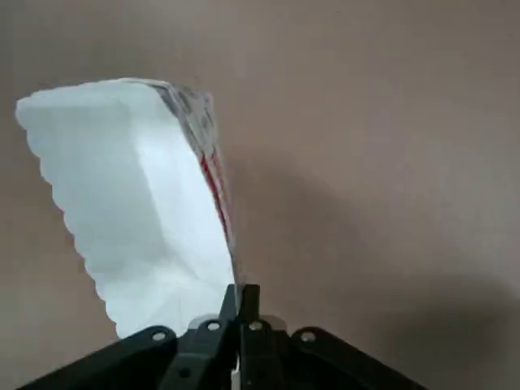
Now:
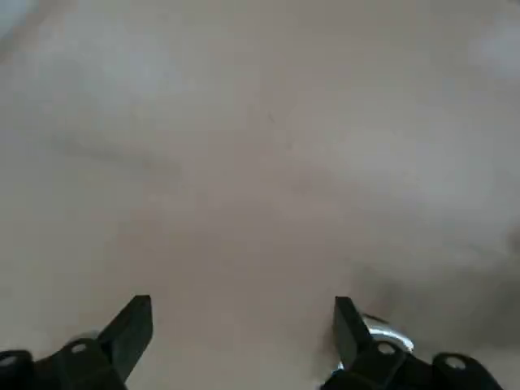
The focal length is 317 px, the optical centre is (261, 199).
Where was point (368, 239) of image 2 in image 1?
[423, 166]
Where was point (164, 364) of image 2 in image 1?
[73, 266]
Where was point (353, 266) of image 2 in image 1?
[384, 203]
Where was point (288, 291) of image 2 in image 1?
[272, 213]
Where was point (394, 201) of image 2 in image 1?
[488, 114]
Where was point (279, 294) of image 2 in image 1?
[257, 214]
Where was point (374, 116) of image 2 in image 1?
out of view
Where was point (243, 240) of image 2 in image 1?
[226, 111]
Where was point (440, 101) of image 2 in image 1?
out of view
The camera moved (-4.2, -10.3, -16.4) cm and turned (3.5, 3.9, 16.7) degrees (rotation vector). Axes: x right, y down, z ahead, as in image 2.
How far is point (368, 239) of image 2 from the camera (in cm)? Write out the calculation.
Same point in image 1: (423, 166)
Lens distortion: small
Without the rotation = (423, 166) rotated by (-3.5, -3.9, -16.7) degrees = (383, 146)
Disparity in y = 146 − 239 = -93 px
Pixels from centre = 146 − 199 = -53 px
Depth = (focal length × move down − pixels from centre × move ahead) / disparity = (317 × (-10.3) − (-53) × (-16.4)) / (-93) = (-3265.1 − 869.2) / (-93) = -4134.3 / (-93) = 44.5 cm
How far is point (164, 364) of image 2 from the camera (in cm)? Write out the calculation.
Same point in image 1: (73, 266)
Lens distortion: small
Without the rotation = (73, 266) rotated by (-3.5, -3.9, -16.7) degrees = (71, 348)
Disparity in x = 71 − 164 = -93 px
Pixels from centre = 71 − 261 = -190 px
Depth = (focal length × move right − pixels from centre × move ahead) / disparity = (317 × (-4.2) − (-190) × (-16.4)) / (-93) = (-1331.4 − 3116) / (-93) = -4447.4 / (-93) = 47.8 cm
